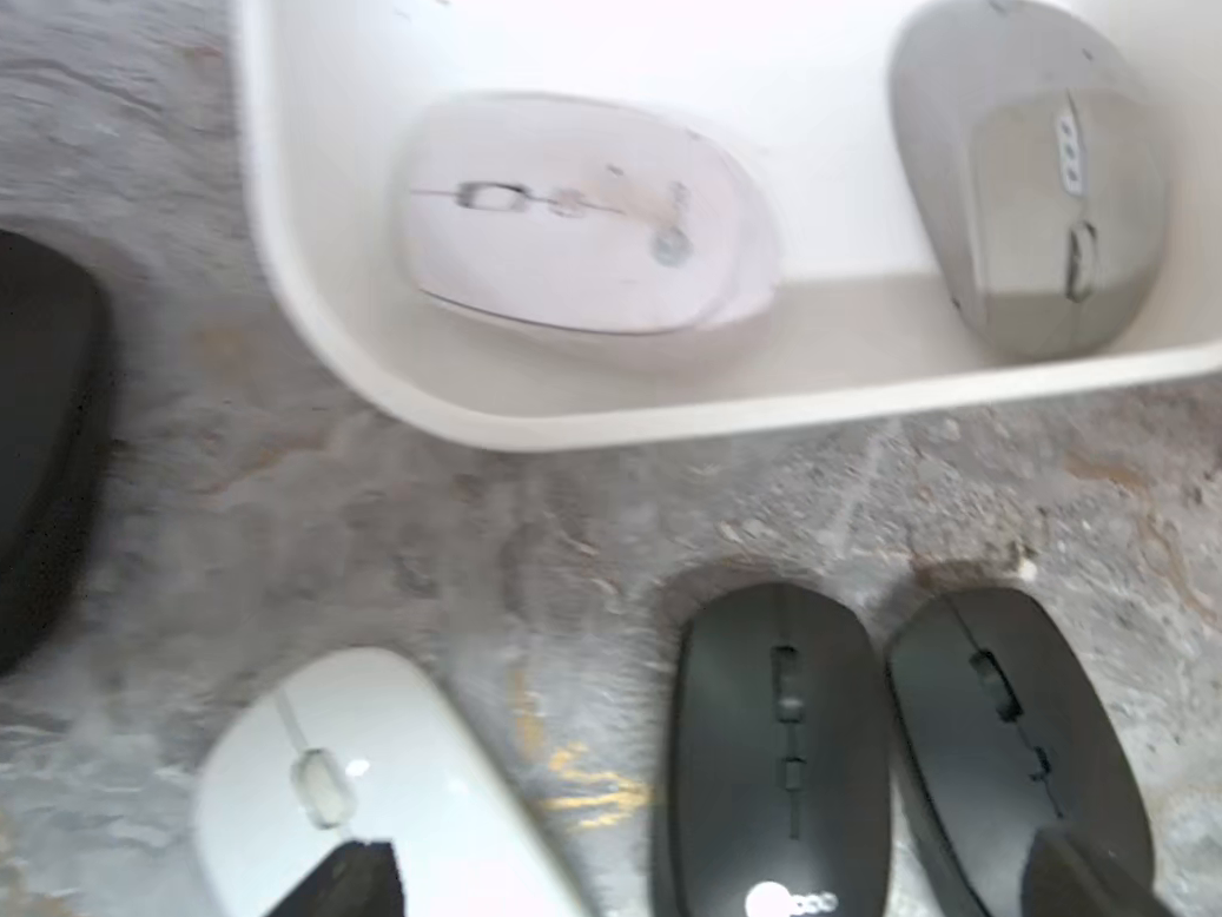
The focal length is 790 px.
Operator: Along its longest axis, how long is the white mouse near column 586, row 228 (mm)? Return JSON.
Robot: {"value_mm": 99}
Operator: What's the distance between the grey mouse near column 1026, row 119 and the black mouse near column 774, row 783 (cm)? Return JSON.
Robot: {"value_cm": 16.9}
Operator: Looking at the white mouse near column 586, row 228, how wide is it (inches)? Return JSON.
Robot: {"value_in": 2.5}
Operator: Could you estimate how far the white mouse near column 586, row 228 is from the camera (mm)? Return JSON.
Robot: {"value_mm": 191}
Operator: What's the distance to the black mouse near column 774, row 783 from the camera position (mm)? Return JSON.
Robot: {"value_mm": 187}
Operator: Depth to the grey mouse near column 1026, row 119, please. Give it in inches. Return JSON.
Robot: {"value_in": 8.2}
